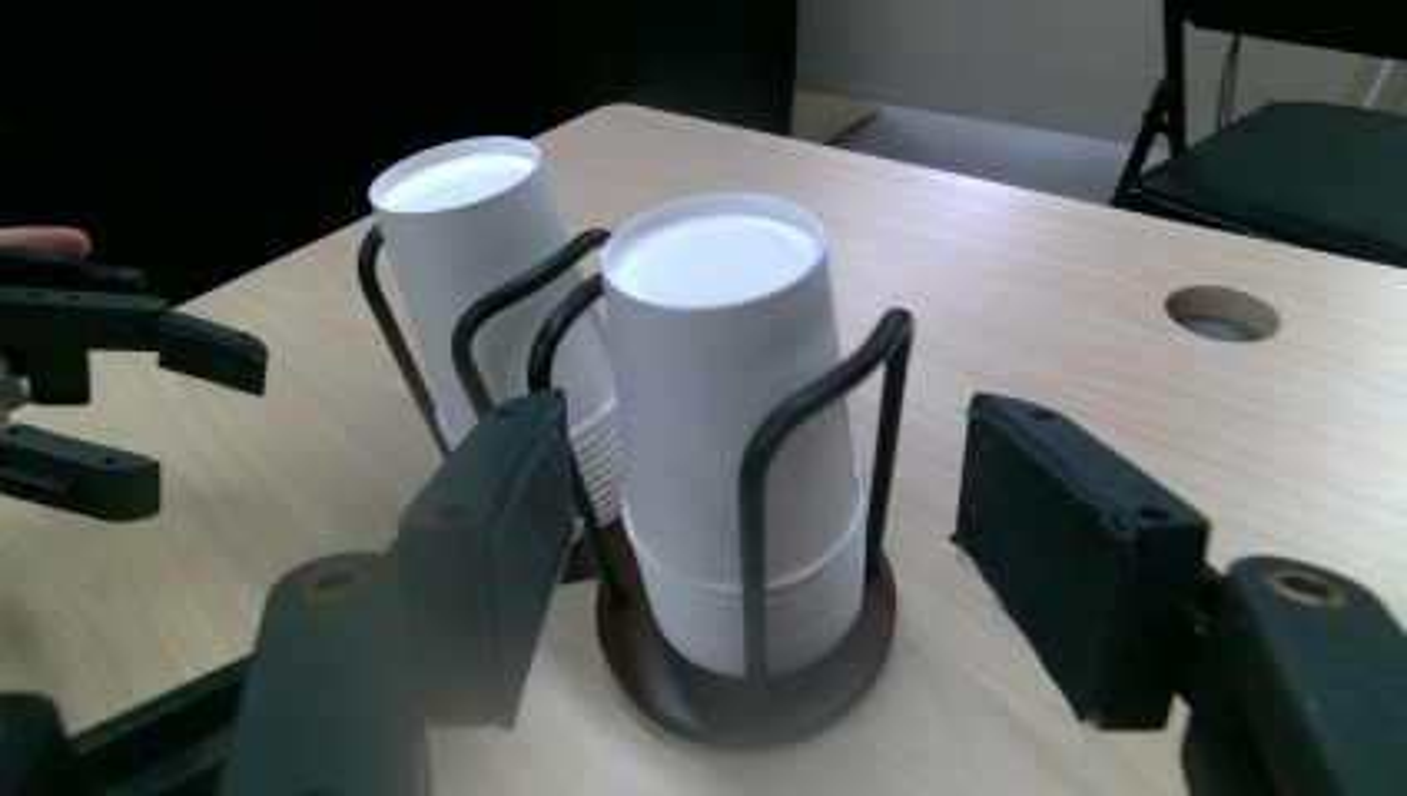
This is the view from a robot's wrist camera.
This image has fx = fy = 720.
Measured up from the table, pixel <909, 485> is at 0.0 centimeters.
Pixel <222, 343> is 9.8 centimeters above the table.
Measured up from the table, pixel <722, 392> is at 12.8 centimeters.
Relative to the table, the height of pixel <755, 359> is 13.5 centimeters.
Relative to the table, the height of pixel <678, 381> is 13.1 centimeters.
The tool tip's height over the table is 15.7 centimeters.
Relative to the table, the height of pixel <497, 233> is 14.1 centimeters.
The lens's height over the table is 23.6 centimeters.
